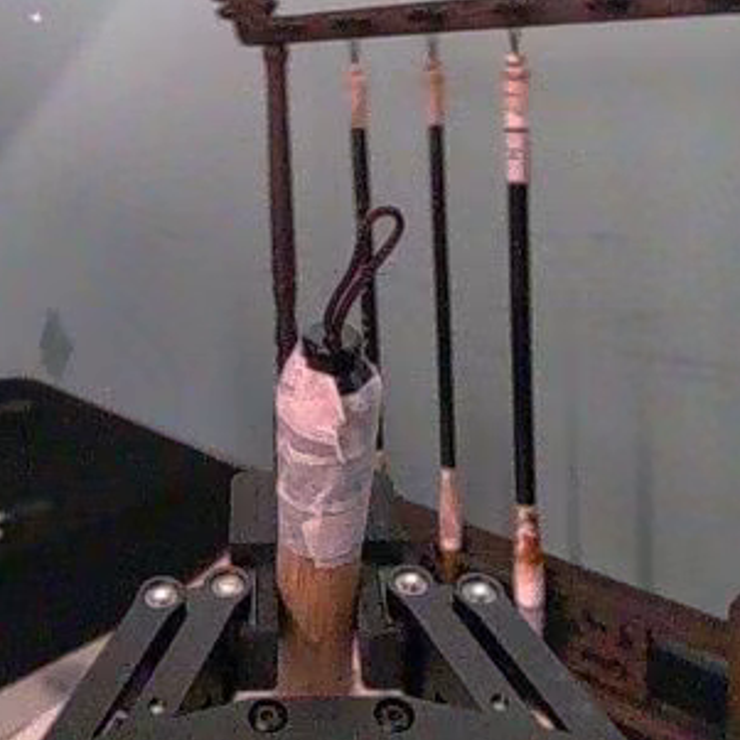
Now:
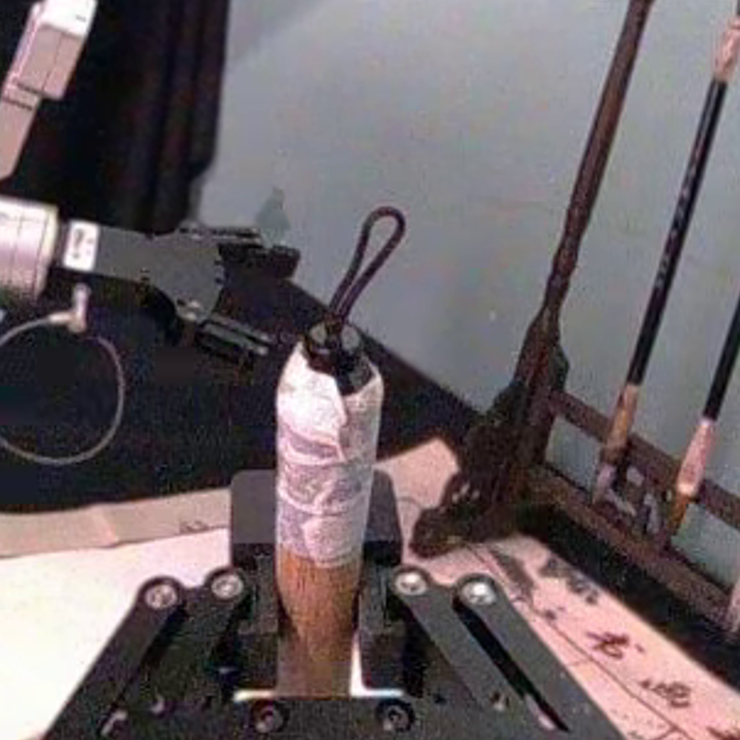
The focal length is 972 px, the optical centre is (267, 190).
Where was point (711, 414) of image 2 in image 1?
[449, 463]
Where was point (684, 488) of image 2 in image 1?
[447, 544]
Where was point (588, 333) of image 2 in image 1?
hidden
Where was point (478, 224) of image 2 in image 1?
[236, 300]
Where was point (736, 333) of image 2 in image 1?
[444, 375]
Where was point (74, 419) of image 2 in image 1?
out of view
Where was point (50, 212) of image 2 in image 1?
out of view
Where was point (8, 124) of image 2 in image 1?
out of view
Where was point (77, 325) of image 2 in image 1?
out of view
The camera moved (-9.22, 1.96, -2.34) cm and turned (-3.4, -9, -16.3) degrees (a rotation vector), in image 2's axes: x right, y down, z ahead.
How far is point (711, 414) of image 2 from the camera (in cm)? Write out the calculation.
Same point in image 1: (449, 463)
Lens distortion: small
Corrected for the turn = (449, 463) rotated by (3.4, 9, 16.3) degrees = (527, 473)
Shift in x = 527 - 711 = -184 px
Pixels from centre = 527 - 267 = 260 px
Depth = (focal length × move right - pixels from centre × move ahead) / shift = (972 × (-9.22) - 260 × (-2.34)) / (-184) = (-8961.84 - (-608.4)) / (-184) = -8353.44 / (-184) = 45.4 cm
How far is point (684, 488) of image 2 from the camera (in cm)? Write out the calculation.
Same point in image 1: (447, 544)
Lens distortion: small
Corrected for the turn = (447, 544) rotated by (3.4, 9, 16.3) degrees = (501, 549)
Shift in x = 501 - 684 = -183 px
Pixels from centre = 501 - 267 = 234 px
Depth = (focal length × move right - pixels from centre × move ahead) / shift = (972 × (-9.22) - 234 × (-2.34)) / (-183) = (-8961.84 - (-547.56)) / (-183) = -8414.28 / (-183) = 46.0 cm
